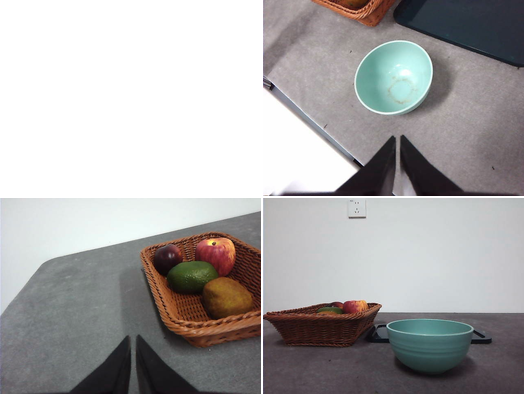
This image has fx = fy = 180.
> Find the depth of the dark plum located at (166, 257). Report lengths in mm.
Around 379 millimeters.
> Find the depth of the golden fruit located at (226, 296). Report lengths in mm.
Around 246 millimeters.
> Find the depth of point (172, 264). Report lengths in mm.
Around 381 millimeters.
